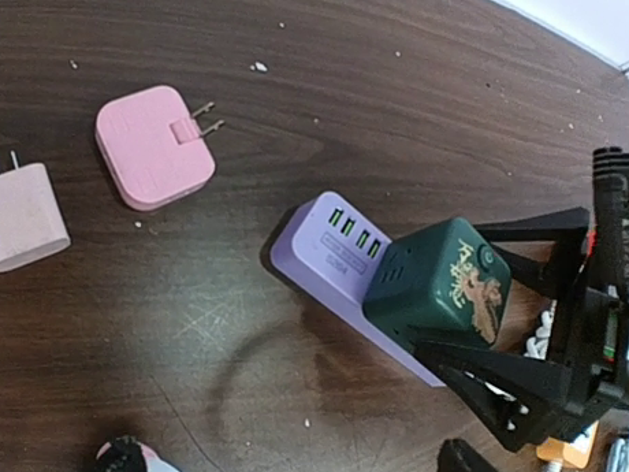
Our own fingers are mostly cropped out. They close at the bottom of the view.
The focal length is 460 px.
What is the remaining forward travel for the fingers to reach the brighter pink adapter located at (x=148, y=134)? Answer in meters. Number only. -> 0.183
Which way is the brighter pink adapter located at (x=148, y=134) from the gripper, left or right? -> left
